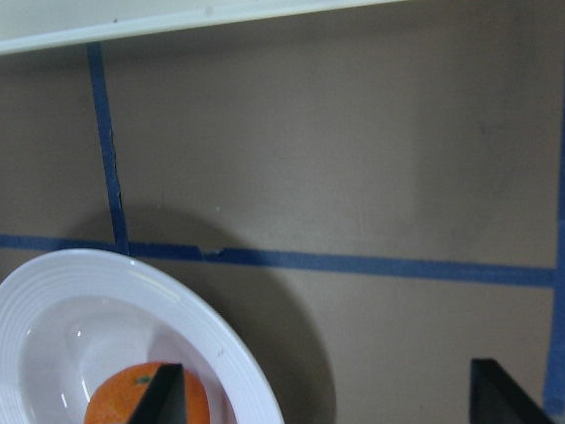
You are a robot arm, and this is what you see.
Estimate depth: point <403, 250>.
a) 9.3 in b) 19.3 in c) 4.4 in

a

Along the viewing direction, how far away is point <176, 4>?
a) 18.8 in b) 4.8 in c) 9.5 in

c

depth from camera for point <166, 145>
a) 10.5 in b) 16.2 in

a

